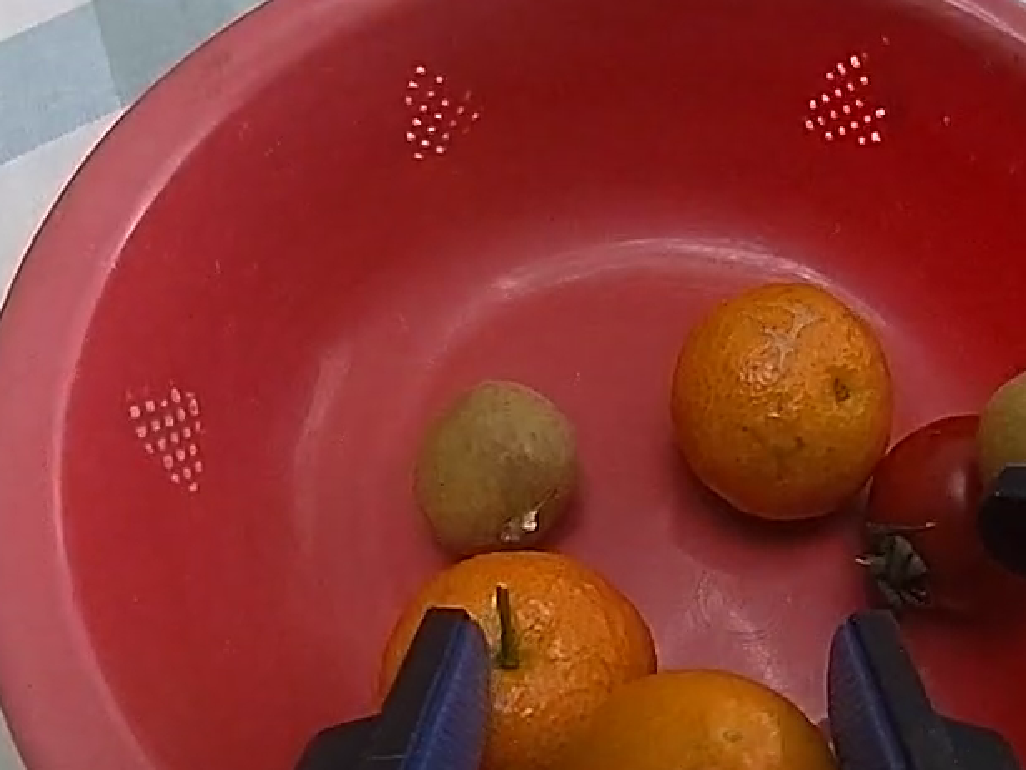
Assess: is the large orange at pixel (784, 376) narrow enough for a finger spread of 1.6 cm? Return a boolean.
Answer:
False
Moving the red bowl at pixel (516, 143) horizontally to reach the tomato at pixel (922, 519): right or left?
Answer:
right
Using the wrist camera's axes, express the position of the tomato at pixel (922, 519) relative to the large orange at pixel (784, 376) as left/right, up/down and forward/back distances. [cm] Use signs: + is right and down and forward.
Answer:
[2.1, 2.2, -0.6]
Looking through the camera, how would the small kiwi at pixel (498, 459) have to move, left/right, up/down and forward/back, to end up at the tomato at pixel (922, 519)? [cm] Count right and down and forward as positive.
Answer:
[6.5, 0.9, -0.3]
